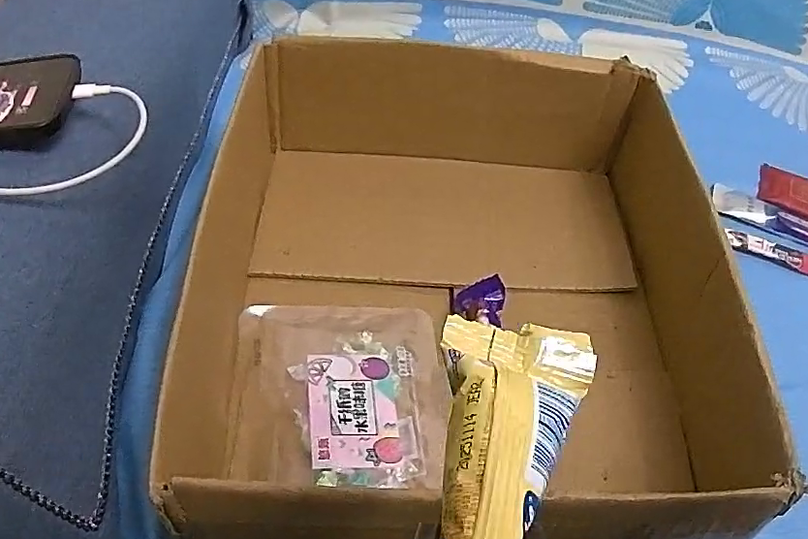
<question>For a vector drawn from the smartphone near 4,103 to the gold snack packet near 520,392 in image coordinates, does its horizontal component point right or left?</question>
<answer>right</answer>
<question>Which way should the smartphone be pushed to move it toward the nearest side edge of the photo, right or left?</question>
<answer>left</answer>
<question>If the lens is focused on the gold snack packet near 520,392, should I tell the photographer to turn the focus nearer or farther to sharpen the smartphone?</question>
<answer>farther</answer>
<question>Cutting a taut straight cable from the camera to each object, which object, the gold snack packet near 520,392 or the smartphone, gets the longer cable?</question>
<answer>the smartphone</answer>
